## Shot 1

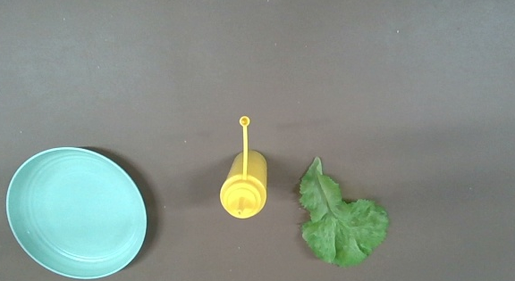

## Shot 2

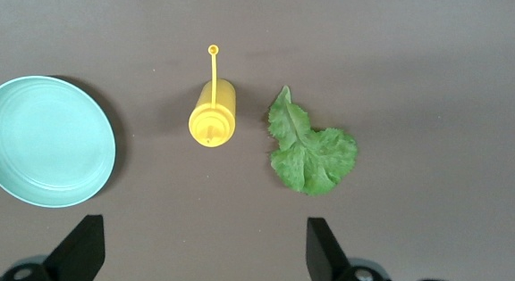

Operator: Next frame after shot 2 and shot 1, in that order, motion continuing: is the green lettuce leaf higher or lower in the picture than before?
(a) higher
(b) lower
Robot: b
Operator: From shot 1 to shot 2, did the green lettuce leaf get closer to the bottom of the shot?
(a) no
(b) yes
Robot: a
